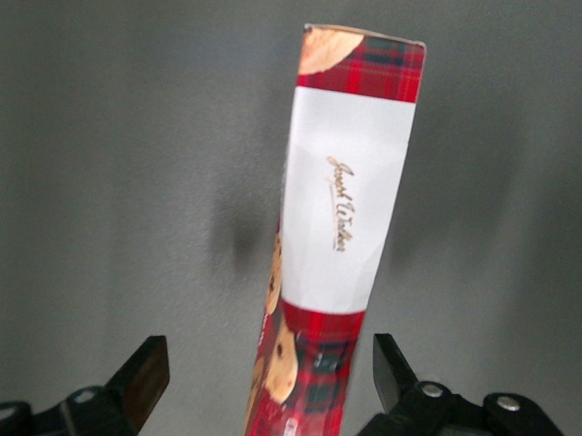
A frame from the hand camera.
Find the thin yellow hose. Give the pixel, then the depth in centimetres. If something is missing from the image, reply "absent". absent
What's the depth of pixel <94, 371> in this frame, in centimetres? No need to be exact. 23 cm
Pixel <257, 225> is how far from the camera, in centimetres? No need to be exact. 20 cm
